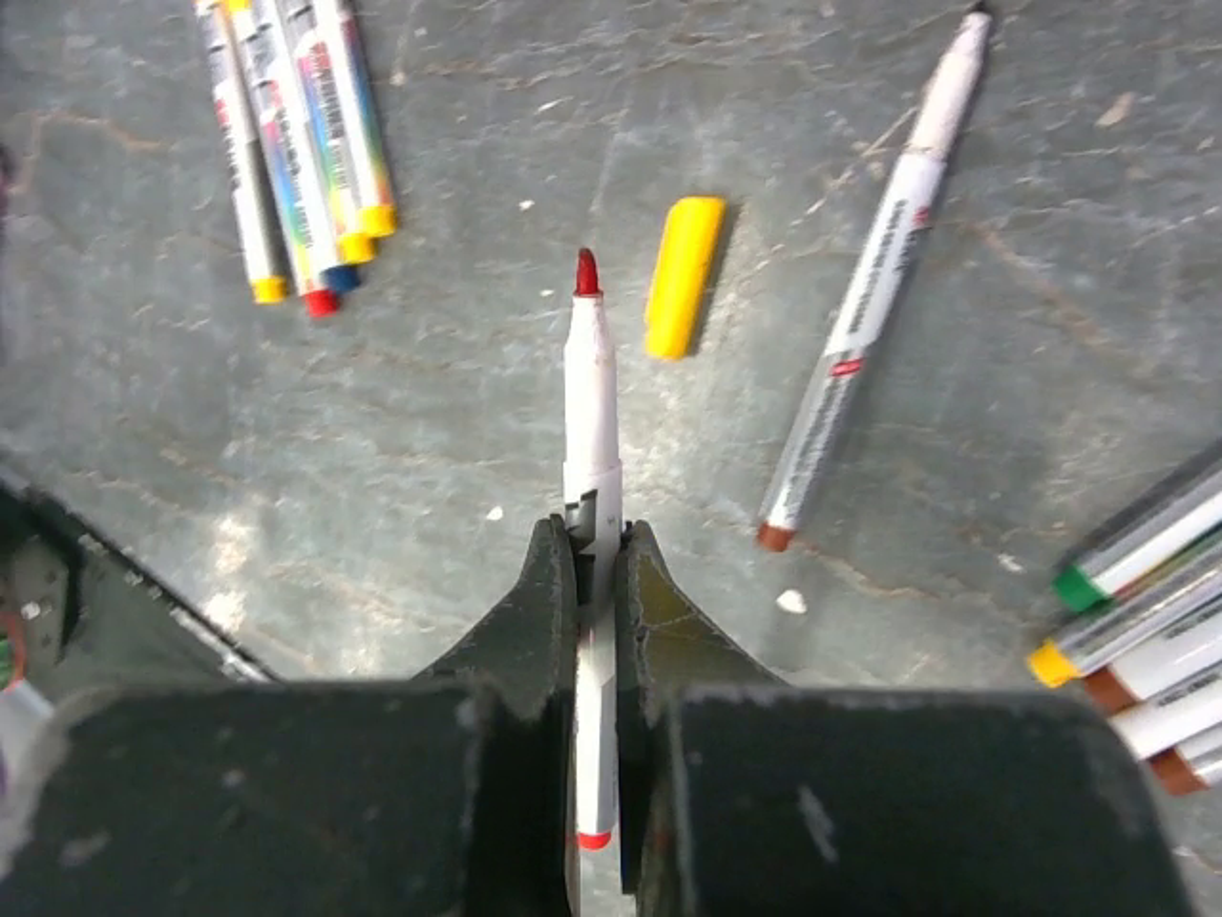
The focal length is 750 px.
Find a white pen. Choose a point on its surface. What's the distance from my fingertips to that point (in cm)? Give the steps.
Where the fingertips would meet: pixel (601, 545), depth ~ 14.9 cm
White pen: pixel (902, 218), depth ~ 16.5 cm
Ahead = object depth - fingertip depth = 16.5 - 14.9 = 1.6 cm
Right of the fingertips ~ 6.7 cm
Down from the fingertips ~ -7.1 cm
Distance = sqrt(ahead**2 + right**2 + down**2) = sqrt(1.6**2 + 6.7**2 + (-7.1)**2) = 9.9 cm
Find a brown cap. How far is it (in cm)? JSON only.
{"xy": [1104, 688], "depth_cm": 16.7}
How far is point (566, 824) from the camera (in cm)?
6.2
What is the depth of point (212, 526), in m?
0.310
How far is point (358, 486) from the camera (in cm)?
26.8
